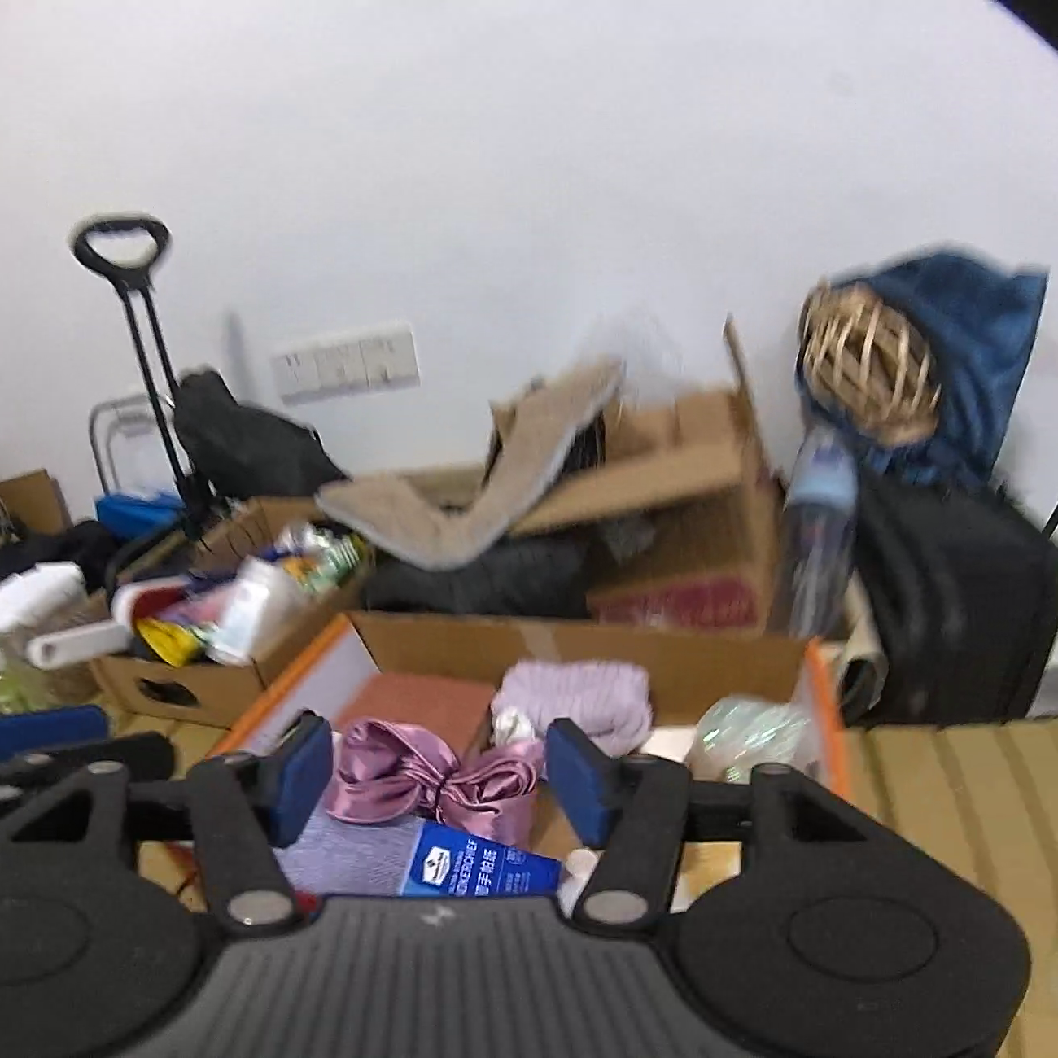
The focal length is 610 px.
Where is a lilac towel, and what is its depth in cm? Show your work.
Pixel: (604, 696)
Edge pixels: (491, 709), (650, 709)
Size in pixels = 650 − 491 = 159 px
Physical size ≈ 9.8 cm
Depth = focal length × physical size ÷ size in pixels = 610 × 9.8 ÷ 159 = 37.6 cm
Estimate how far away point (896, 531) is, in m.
0.384
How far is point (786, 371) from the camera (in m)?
0.721
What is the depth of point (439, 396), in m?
0.914
